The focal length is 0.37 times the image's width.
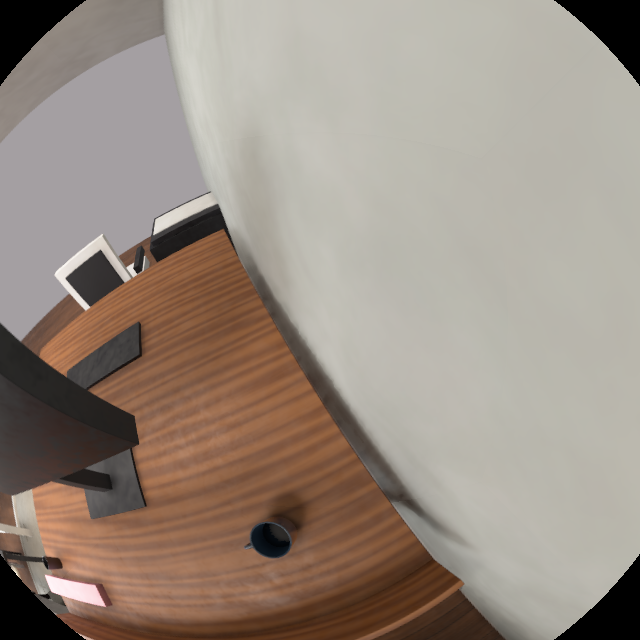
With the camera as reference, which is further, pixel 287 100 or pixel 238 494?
pixel 238 494

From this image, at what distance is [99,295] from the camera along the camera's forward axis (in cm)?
114.6

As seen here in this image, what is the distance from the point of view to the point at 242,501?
0.493 metres

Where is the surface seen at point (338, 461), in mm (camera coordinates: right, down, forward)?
(49, 374, 555)

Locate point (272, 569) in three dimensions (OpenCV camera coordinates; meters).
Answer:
(-0.124, 0.651, 0.369)

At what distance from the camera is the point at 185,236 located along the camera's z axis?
179.7cm

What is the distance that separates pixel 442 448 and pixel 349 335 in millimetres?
238

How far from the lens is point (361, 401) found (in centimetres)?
54.3

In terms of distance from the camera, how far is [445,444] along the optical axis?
25.5 cm

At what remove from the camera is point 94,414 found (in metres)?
0.260

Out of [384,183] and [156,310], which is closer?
[384,183]

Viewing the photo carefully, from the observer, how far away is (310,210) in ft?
1.008

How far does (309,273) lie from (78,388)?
48.7 centimetres

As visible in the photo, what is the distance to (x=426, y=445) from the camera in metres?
0.311

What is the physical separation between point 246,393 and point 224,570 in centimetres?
57.1

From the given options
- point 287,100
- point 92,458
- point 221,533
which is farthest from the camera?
point 221,533

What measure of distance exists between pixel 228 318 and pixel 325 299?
0.570 metres

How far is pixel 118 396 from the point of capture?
0.686 m

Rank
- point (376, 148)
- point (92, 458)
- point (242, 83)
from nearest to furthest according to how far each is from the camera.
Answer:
point (376, 148) → point (242, 83) → point (92, 458)

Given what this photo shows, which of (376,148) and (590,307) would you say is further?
(376,148)

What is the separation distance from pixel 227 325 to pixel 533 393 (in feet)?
2.924

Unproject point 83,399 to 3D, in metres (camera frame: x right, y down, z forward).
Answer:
(-0.405, 0.136, 0.248)

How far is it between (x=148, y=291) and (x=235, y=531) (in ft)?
3.796
